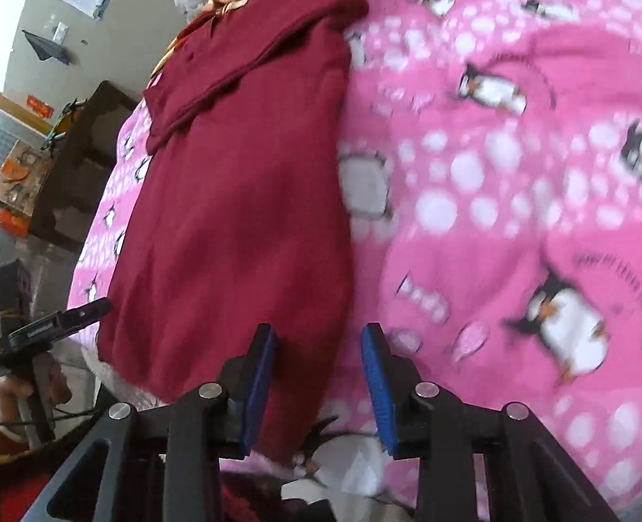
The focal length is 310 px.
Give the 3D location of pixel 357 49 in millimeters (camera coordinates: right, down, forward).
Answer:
(29, -166, 198)

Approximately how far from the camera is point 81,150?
1.301m

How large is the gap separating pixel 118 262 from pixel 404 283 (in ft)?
1.183

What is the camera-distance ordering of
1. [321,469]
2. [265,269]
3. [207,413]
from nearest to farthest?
[207,413], [321,469], [265,269]

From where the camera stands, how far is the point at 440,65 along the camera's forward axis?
6.56 inches

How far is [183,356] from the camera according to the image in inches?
6.77

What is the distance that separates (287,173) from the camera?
152 millimetres

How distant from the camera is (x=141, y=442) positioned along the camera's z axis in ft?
0.208

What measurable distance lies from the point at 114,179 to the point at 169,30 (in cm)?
127.6

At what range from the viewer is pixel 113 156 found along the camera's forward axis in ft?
6.715

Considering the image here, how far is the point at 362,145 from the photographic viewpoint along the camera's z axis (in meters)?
0.164

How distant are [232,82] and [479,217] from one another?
11.33 inches

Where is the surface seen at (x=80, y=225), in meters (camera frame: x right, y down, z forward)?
(-1.795, -0.252, 1.763)

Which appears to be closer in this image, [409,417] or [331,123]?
[409,417]

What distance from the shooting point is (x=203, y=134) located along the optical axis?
0.273 metres

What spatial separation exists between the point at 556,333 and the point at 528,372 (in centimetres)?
1.9

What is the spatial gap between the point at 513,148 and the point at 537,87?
2.03 inches

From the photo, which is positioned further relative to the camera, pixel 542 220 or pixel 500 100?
pixel 500 100

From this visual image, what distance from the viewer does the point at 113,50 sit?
116.6 cm

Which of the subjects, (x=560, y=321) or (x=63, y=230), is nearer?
(x=560, y=321)

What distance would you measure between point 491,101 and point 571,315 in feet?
0.398

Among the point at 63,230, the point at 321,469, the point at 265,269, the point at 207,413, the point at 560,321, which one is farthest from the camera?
the point at 63,230

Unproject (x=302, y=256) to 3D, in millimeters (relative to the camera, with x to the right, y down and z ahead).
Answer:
(-9, -2, 141)
